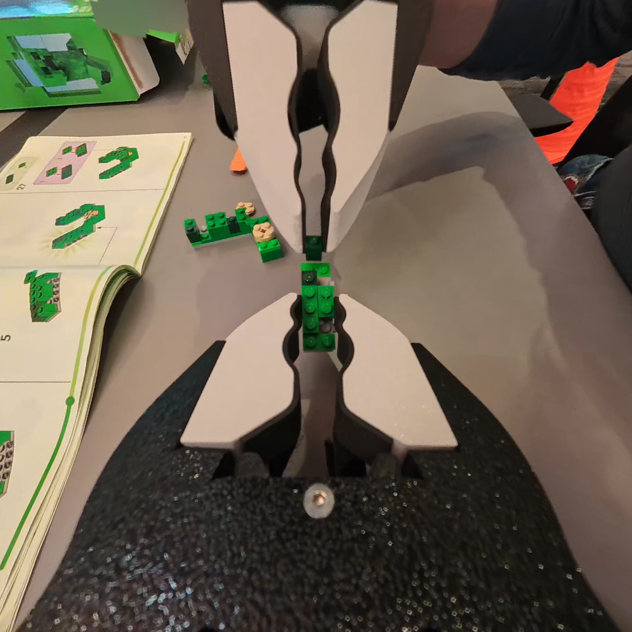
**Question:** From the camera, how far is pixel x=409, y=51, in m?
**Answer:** Maybe 0.103 meters.

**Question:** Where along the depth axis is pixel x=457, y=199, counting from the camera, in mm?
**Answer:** About 245 millimeters from the camera.

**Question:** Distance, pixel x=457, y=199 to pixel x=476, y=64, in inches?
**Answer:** approx 3.9 inches

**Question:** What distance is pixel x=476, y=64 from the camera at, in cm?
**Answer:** 21.1 centimeters from the camera.

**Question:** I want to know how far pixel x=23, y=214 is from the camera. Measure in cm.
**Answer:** Around 23.2 centimeters.

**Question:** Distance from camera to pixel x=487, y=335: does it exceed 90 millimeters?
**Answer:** Yes.

